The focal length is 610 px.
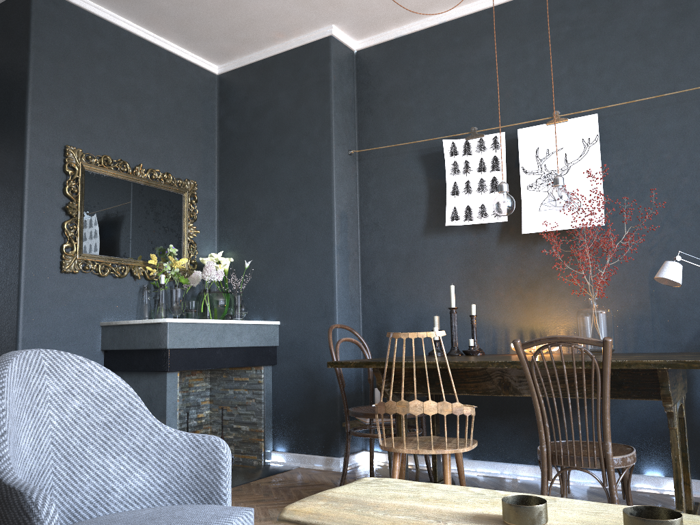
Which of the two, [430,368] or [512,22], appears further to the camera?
[512,22]

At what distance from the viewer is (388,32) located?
4297 millimetres

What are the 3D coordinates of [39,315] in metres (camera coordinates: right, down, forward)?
(-1.76, 0.25, 3.44)

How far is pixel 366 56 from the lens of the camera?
4422 mm

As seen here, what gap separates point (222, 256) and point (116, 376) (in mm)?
3099

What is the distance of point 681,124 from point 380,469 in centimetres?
267

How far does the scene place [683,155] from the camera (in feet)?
10.7

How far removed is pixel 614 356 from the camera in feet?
8.70

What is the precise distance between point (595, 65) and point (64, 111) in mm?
3172

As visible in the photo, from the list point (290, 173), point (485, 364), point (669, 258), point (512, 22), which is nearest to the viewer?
point (485, 364)

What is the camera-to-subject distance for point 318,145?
166 inches

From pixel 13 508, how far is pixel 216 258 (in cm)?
354

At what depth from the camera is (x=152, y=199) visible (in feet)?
13.6

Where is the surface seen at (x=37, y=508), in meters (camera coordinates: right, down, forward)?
(-0.52, 0.39, 1.01)

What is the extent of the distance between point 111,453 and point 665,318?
9.36 ft

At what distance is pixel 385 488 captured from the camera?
3.58 feet

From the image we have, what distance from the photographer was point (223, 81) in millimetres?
4770

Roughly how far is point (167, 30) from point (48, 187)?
1.46m

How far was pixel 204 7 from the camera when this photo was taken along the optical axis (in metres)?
3.94

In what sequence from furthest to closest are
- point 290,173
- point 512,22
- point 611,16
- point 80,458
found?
point 290,173 > point 512,22 > point 611,16 > point 80,458

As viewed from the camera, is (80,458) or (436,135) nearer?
(80,458)

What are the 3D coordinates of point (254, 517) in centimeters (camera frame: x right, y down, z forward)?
(-45, 116, 286)

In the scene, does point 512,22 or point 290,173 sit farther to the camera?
point 290,173
